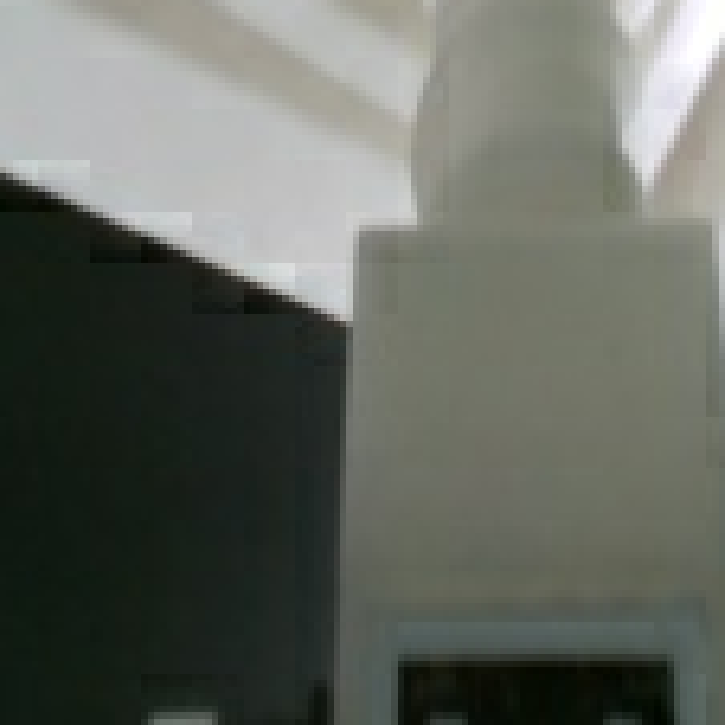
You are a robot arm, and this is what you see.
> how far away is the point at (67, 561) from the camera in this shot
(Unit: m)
Approximately 0.234 m.
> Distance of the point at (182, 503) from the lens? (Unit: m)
Approximately 0.221 m.
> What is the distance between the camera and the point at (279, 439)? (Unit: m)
Approximately 0.208 m.
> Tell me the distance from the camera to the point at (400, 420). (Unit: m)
Approximately 0.079 m.
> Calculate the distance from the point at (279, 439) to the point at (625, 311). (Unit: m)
Approximately 0.135 m.
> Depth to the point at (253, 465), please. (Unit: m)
Approximately 0.213 m.
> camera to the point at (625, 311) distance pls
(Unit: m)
Approximately 0.078 m.
